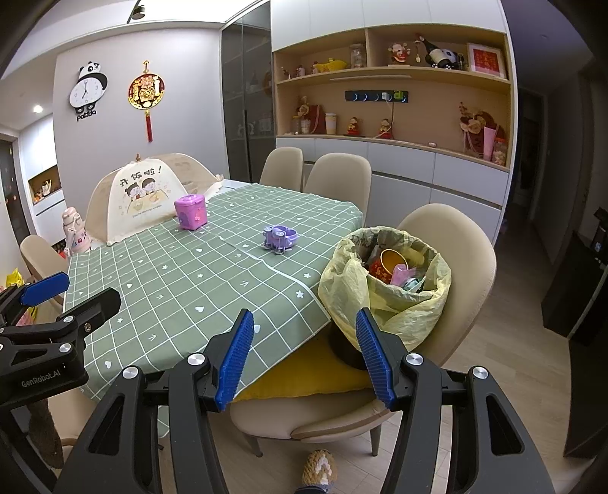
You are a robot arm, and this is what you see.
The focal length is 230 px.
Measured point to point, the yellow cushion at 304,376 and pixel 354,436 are 8.0 inches apart.
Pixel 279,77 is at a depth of 57.7 inches.
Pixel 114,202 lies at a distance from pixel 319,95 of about 66.1 inches.
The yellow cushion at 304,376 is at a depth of 19.7 inches.
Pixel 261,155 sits 77.3 inches from the camera.
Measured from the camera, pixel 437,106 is 42.0 inches away.
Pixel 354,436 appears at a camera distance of 17.2 inches.
